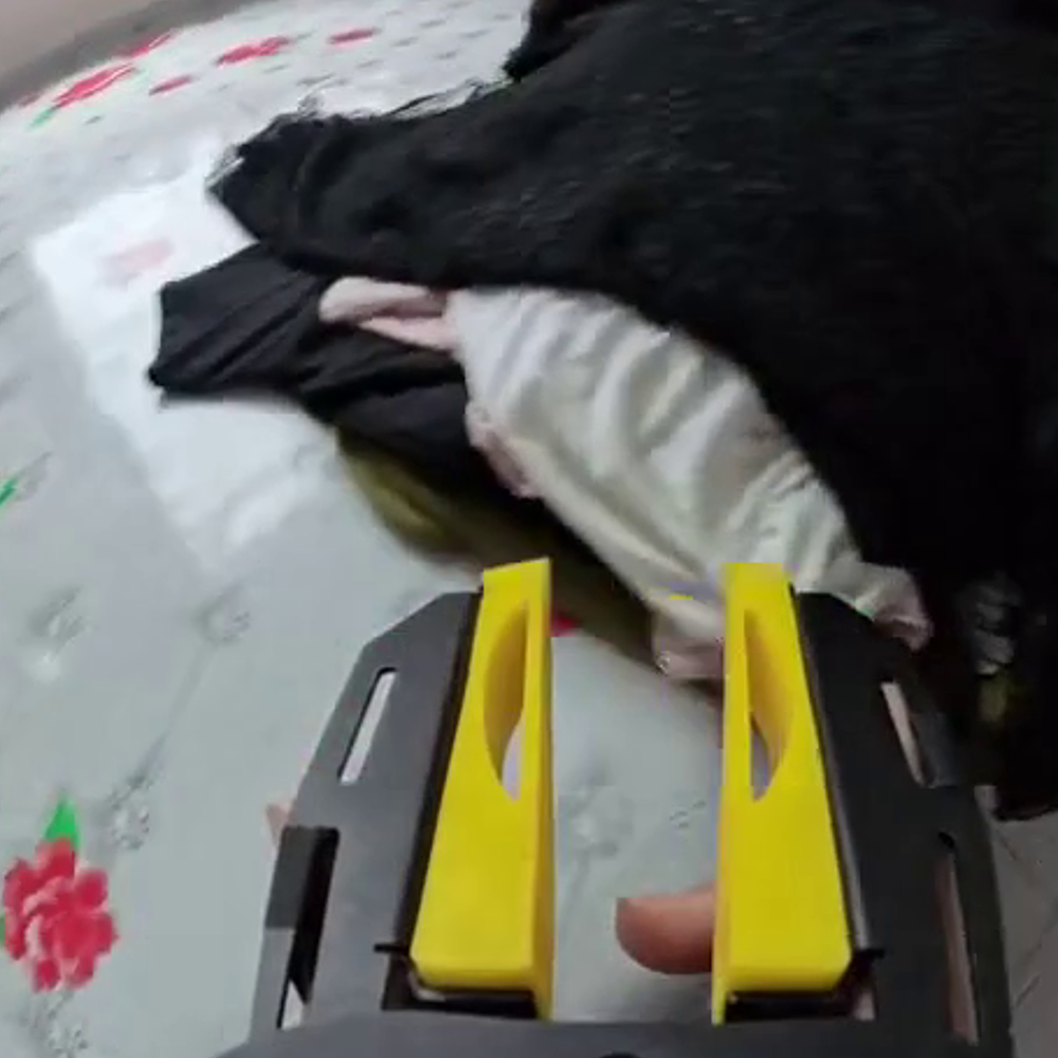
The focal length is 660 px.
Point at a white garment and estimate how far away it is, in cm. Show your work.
Location: (645, 442)
Endpoints: (591, 547), (764, 403)
Span in the image = sqrt((764 - 591)^2 + (547 - 403)^2) = 225 px
Real span ≈ 10.8 cm
Depth = focal length * real span / span in the image = 660 * 10.8 / 225 = 31.7 cm
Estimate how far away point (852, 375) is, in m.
0.264
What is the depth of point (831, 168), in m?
0.264
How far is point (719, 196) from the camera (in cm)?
28.1
